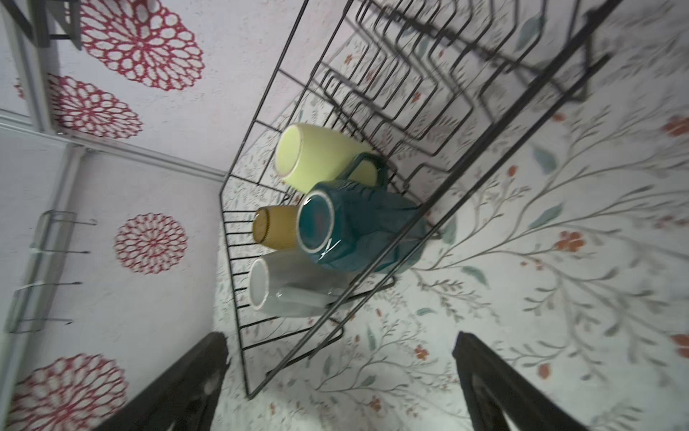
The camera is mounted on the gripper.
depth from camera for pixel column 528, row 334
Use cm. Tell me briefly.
Pixel column 528, row 334 has a depth from the camera of 19.3 centimeters.
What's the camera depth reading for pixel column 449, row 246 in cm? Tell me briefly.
The range from the camera to pixel column 449, row 246 is 24.9 centimeters.
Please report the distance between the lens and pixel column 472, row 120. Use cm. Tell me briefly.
Measured from the camera, pixel column 472, row 120 is 25.1 centimeters away.
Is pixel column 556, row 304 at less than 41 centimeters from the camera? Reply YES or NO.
YES
